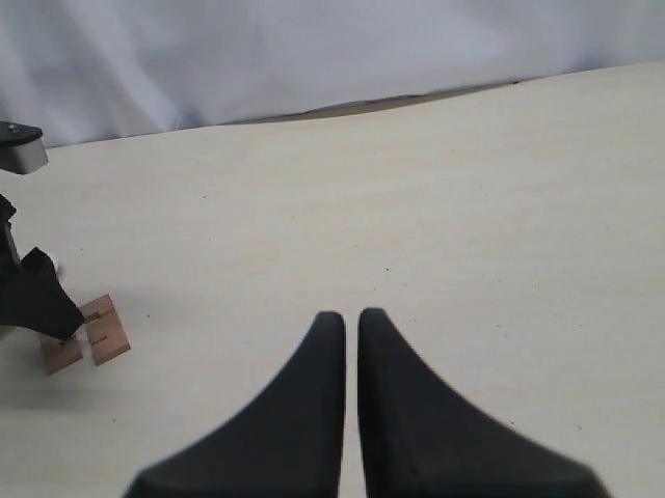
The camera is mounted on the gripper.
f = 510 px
**Please compute the straight-line distance between point (x=25, y=197) and point (x=260, y=366). In m, please. Answer in JSON.**
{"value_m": 0.413}

**Please compute the straight-line distance between point (x=326, y=364) and point (x=300, y=288). In m, please. Answer in JSON.**
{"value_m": 0.312}

**Please compute the straight-line distance between point (x=190, y=426) and point (x=594, y=394). In m, please. Answer in JSON.**
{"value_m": 0.235}

**Where along the depth axis is point (x=300, y=288), counting from the camera in m? Answer in JSON.**
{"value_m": 0.399}

**How far away from the viewer does point (x=190, y=426) sit in m? Answer in JSON.**
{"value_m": 0.309}

**Is point (x=260, y=366) out past 0.17 meters from the camera? Answer in JSON.**
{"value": true}

**Which object, point (x=326, y=364) or point (x=594, y=394), has more distance to the camera? Answer in JSON.**
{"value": "point (x=594, y=394)"}

